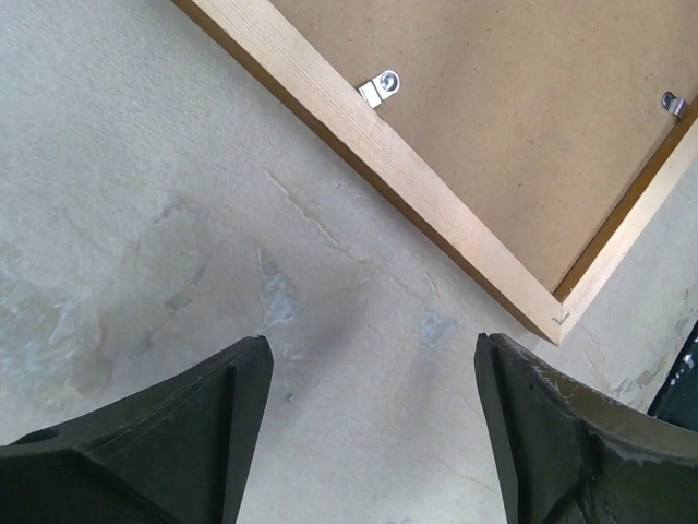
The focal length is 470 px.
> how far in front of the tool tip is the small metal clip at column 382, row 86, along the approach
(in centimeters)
Something like 6.6cm.
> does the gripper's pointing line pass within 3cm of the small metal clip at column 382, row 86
no
